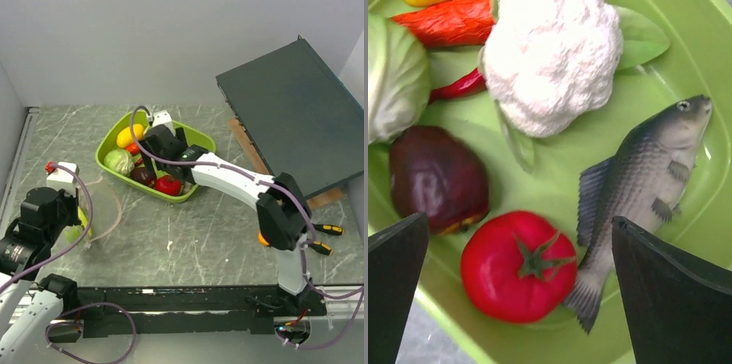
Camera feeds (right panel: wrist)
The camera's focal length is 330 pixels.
How far is the dark purple fruit @ 433,178 from where the picture was taken?
Answer:
about 21.5 centimeters
Using depth, how far is the grey fish @ 642,186 from the red tomato @ 517,266?
Answer:
about 11.3 centimeters
Which of the orange carrot @ 448,23 and the white cauliflower @ 552,57 is at the front, depth-wise?
Answer:
the white cauliflower
How far does the grey fish @ 642,186 lie from the point of view of this shot?
Answer:
about 25.6 centimeters
Is the surface at 647,73 nearer the camera than the red tomato @ 517,266, or is it the reverse?
Answer:
the red tomato @ 517,266
what depth is the surface at 707,300 at
Answer:
about 6.9 centimeters
